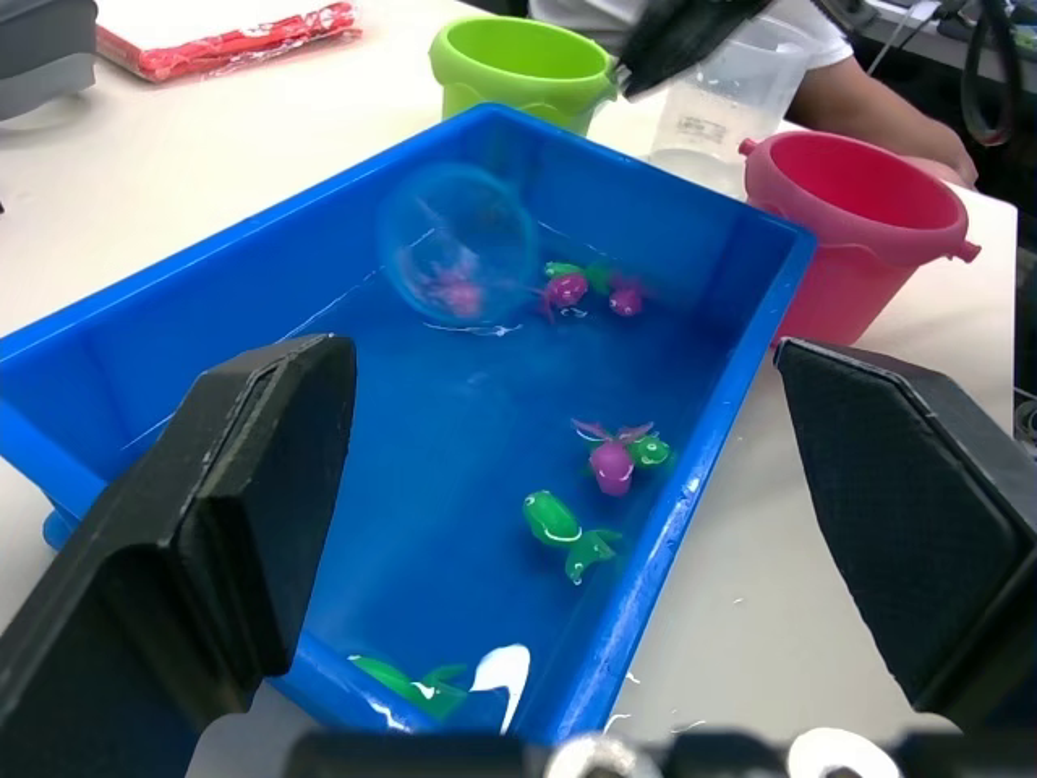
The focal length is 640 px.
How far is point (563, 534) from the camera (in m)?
0.23
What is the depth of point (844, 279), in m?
0.31
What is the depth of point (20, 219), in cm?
34.3
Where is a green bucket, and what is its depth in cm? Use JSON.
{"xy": [524, 81], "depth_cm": 35.0}
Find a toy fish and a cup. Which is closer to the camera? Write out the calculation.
Toy fish: at (553, 522), depth ≈ 22.9 cm
Cup: at (736, 96), depth ≈ 46.2 cm
Depths: 22.9 < 46.2
Closer to the camera: toy fish
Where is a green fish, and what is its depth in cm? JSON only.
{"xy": [430, 696], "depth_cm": 18.6}
